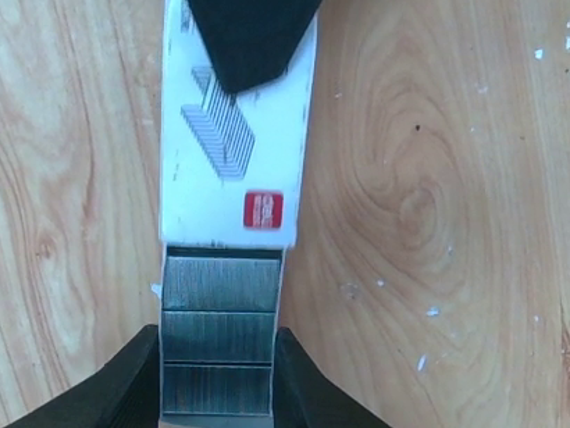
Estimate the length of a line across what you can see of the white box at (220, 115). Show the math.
True size ~ 3.0 cm
Edge pixels: (163, 112), (306, 121)
Apparent size = sqrt((306 - 163)**2 + (121 - 112)**2) = 143 px
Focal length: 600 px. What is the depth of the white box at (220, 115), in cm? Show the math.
Distance = focal length * true size / apparent size = 600 * 3.0 / 143 = 12.6 cm
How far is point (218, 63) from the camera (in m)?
0.112
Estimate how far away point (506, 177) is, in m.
0.149
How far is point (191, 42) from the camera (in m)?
0.121
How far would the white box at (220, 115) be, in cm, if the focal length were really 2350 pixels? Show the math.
Distance = focal length * true size / apparent size = 2350 * 3.0 / 143 = 49.3 cm
